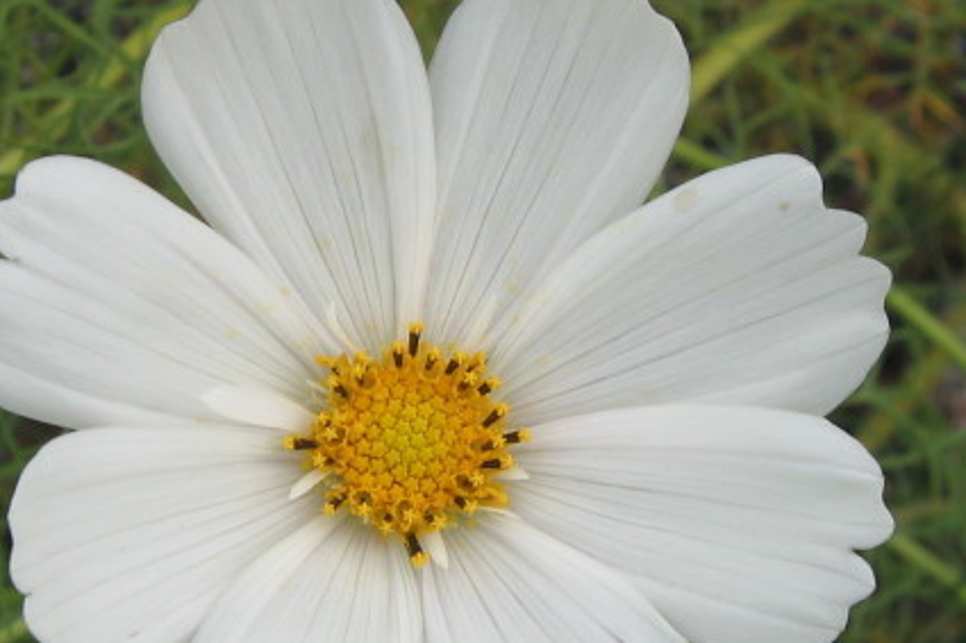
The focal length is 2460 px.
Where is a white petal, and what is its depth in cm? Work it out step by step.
Pixel: (701, 305)
Endpoints: (492, 360), (883, 266)
Span in pixels = sqrt((883 - 492)^2 + (360 - 266)^2) = 402 px
Actual span ≈ 2.9 cm
Distance from the camera = focal length * actual span / span in pixels = 2460 * 2.9 / 402 = 17.7 cm
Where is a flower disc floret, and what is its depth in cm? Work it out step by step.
Pixel: (410, 437)
Endpoints: (287, 439), (514, 460)
Span in pixels = sqrt((514 - 287)^2 + (460 - 439)^2) = 228 px
Actual span ≈ 1.7 cm
Distance from the camera = focal length * actual span / span in pixels = 2460 * 1.7 / 228 = 18.3 cm
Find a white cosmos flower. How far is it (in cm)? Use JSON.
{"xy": [426, 412], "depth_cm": 18.5}
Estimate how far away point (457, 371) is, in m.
0.187
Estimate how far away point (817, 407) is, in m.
0.178
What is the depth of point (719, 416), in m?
0.179
